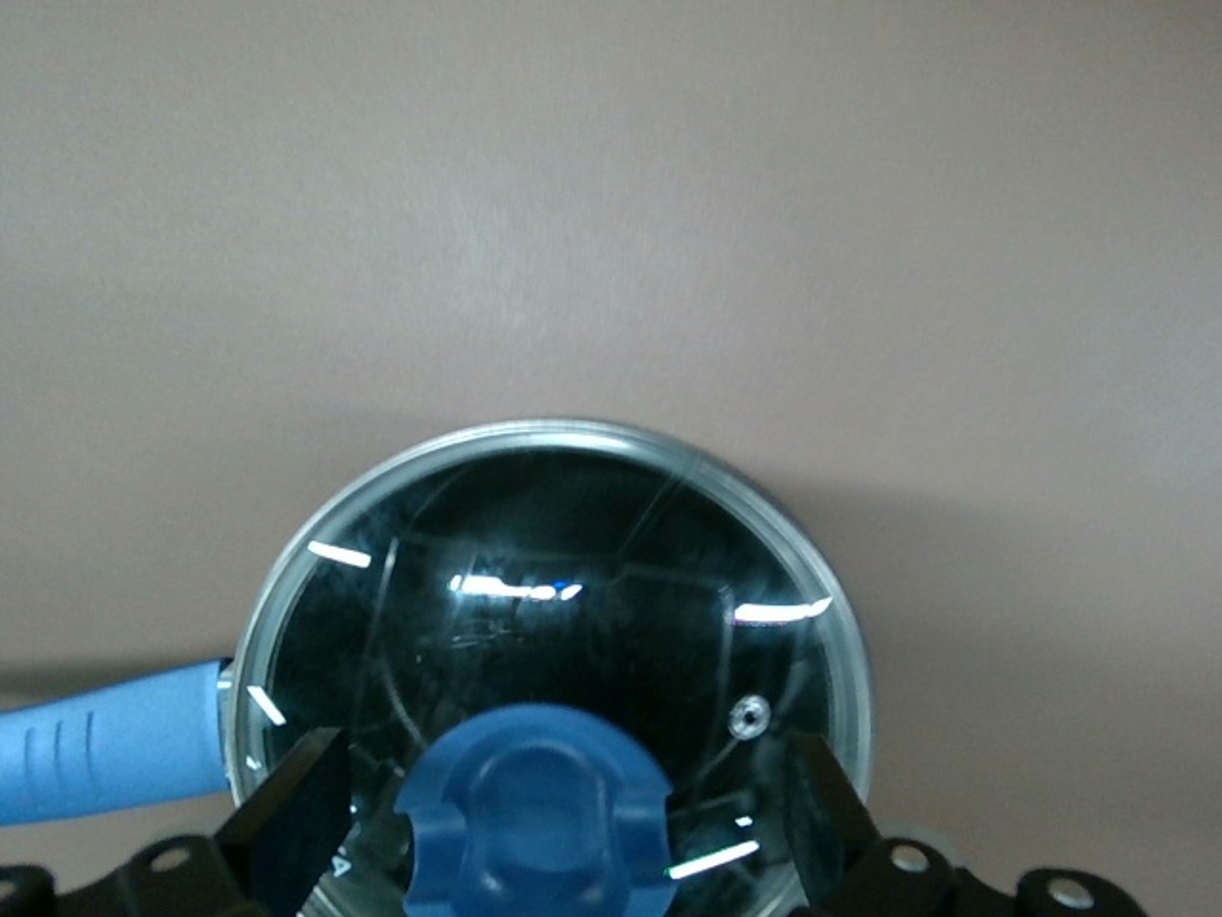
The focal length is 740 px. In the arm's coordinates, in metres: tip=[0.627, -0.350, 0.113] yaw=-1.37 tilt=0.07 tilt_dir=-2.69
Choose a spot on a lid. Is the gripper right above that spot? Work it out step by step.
Lid: pixel (579, 564)
Going straight down, the gripper lands at: (570, 746)
Error right in the picture ≈ 0.001 m
Error up in the picture ≈ 0.024 m
Picture right, in the arm's axes = (cos(yaw), sin(yaw)) = (cos(-1.37), sin(-1.37)) = (0.199, -0.980)
Picture up, in the arm's axes = (-sin(yaw), cos(yaw)) = (0.980, 0.199)
Move = error right × picture right + error up × picture up = 0.001 × (0.199, -0.980) + 0.024 × (0.980, 0.199) = (0.024, 0.004) m
New position = tip + move = (0.627, -0.350) + (0.024, 0.004) = (0.651, -0.346) m
Distance to move = √(0.024² + 0.004²) = 0.024 m
Lined up (within 0.02 m)? 0.024 ≥ 0.02, so no
